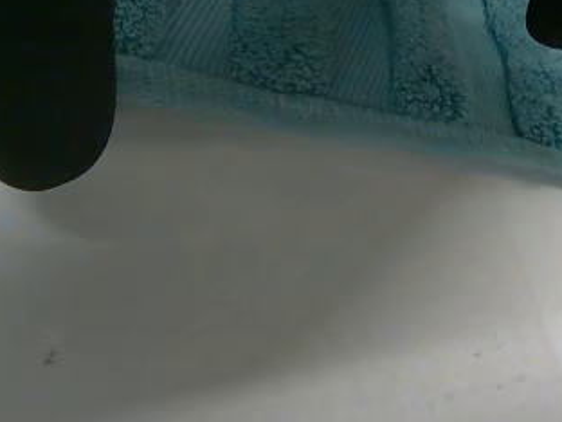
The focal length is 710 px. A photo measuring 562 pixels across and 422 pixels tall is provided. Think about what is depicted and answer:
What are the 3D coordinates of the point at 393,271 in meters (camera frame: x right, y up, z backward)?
(0.023, -0.012, -0.145)

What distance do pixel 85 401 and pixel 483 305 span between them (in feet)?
0.265

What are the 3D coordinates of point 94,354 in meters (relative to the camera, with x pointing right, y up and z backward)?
(-0.028, -0.022, -0.117)

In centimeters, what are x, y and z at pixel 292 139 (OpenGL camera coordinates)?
(0.3, 1.5, -14.7)

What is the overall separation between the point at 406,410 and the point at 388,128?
61mm

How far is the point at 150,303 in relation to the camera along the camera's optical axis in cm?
12.4

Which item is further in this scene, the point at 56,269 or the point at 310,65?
the point at 310,65

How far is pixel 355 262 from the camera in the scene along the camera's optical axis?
142 mm

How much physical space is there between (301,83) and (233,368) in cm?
6.2

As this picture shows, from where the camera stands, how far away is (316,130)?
0.150m

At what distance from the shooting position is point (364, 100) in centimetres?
15.8

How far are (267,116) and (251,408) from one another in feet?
0.188

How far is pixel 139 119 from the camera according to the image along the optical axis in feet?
0.447

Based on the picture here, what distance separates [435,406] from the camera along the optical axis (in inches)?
5.36

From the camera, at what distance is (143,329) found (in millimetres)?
122

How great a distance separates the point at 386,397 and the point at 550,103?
0.098m

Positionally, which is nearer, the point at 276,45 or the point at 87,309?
the point at 87,309

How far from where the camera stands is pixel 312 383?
12.9cm

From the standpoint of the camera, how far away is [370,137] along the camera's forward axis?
0.155 meters

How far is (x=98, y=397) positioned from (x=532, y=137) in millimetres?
120
